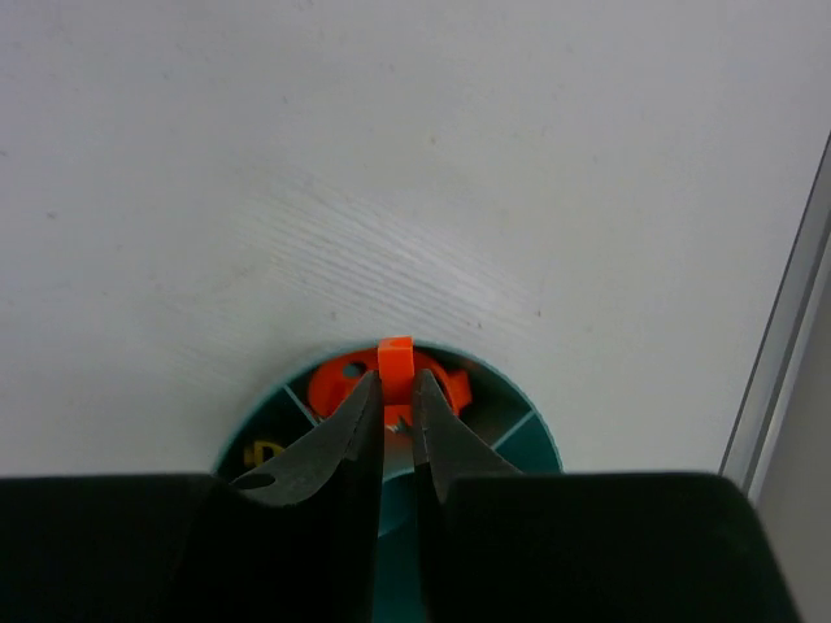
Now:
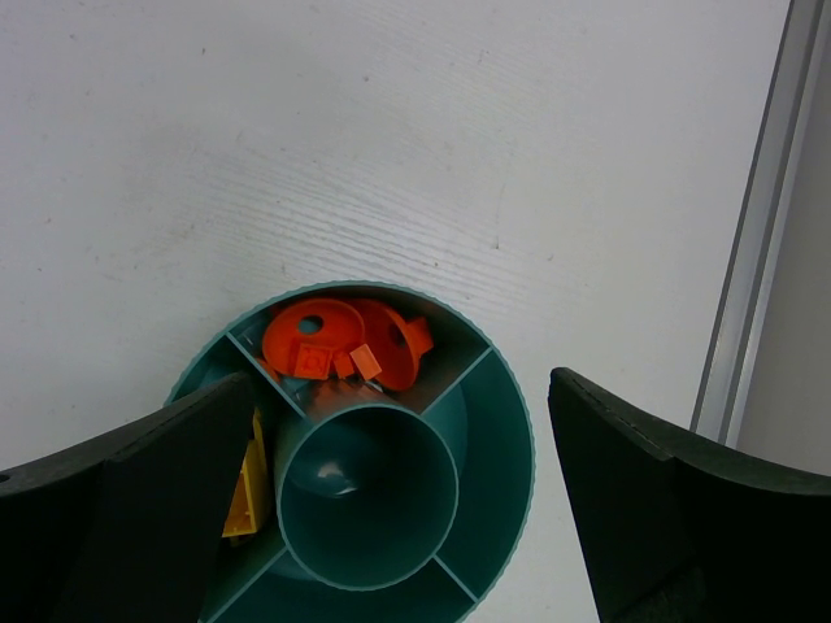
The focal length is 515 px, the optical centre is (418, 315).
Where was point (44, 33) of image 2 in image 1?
[141, 71]
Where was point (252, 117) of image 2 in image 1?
[322, 167]
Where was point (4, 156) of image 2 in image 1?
[87, 182]
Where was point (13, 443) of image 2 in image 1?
[56, 459]
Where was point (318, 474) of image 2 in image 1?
hidden
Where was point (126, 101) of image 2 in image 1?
[206, 141]
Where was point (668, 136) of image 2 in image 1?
[712, 222]
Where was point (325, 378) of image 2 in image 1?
hidden
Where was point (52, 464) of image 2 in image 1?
on the gripper
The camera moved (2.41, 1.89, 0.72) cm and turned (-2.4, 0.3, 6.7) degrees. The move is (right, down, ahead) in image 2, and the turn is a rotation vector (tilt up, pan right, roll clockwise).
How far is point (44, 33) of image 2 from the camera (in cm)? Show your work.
Match in image 1: (141, 71)
Lens distortion: small
Without the rotation = (141, 71) rotated by (2.4, -0.3, -6.7) degrees = (103, 79)
Parallax in x = 103 - 44 = 59 px
Pixels from centre = 103 - 418 = -315 px
Depth = (focal length * move right - pixels from centre * move ahead) / parallax = (515 * 2.41 - (-315) * 0.72) / 59 = (1241.15 - (-226.8)) / 59 = 1467.95 / 59 = 24.9 cm
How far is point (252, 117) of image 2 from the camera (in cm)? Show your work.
Match in image 1: (322, 167)
Lens distortion: small
Without the rotation = (322, 167) rotated by (2.4, -0.3, -6.7) degrees = (300, 156)
Parallax in x = 300 - 252 = 48 px
Pixels from centre = 300 - 418 = -118 px
Depth = (focal length * move right - pixels from centre * move ahead) / parallax = (515 * 2.41 - (-118) * 0.72) / 48 = (1241.15 - (-84.96)) / 48 = 1326.11 / 48 = 27.6 cm
